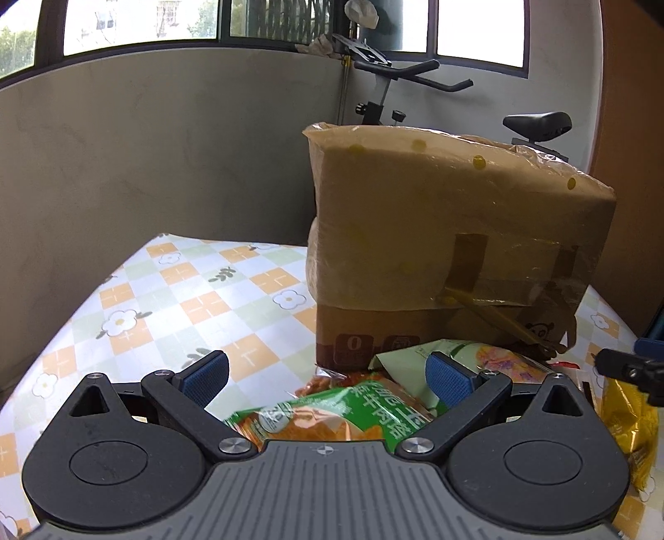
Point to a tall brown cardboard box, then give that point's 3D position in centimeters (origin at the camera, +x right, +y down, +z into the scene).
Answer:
[448,249], at (9.2, -2.3, 22.0)

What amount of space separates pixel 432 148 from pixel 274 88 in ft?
3.96

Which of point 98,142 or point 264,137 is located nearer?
point 98,142

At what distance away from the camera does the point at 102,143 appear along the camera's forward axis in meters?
0.72

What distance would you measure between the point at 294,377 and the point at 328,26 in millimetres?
1824

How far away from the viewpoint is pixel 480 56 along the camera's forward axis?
100.0 cm

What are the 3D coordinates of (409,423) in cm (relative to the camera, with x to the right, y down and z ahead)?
(4.1, 7.1, 13.9)

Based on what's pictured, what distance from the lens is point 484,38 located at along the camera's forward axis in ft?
3.06

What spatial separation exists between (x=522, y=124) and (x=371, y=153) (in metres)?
0.87

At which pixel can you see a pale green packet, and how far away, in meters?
[415, 357], 0.212 meters

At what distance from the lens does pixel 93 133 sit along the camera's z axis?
68.4 cm

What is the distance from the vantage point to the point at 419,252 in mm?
223

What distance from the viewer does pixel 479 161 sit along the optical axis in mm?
182

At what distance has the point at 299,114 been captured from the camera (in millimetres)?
1260

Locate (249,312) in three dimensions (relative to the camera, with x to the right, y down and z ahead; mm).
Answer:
(-94, 40, 374)

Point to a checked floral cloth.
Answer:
(187, 299)

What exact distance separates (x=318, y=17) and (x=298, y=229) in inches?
48.36

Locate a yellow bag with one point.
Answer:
[631,424]

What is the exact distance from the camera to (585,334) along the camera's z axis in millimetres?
337

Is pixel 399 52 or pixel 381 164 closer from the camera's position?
pixel 381 164

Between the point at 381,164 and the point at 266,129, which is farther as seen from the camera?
the point at 266,129
